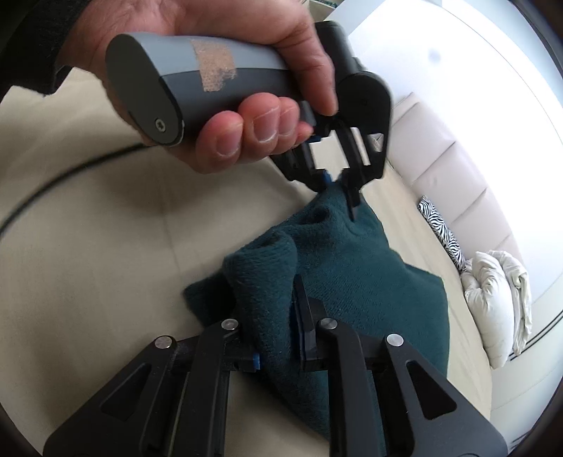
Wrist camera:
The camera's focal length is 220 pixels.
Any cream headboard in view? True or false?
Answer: true
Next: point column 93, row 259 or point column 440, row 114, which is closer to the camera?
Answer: That's point column 93, row 259.
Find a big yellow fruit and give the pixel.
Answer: This image doesn't seem to have a big yellow fruit in it.
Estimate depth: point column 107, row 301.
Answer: Approximately 6.2 centimetres.
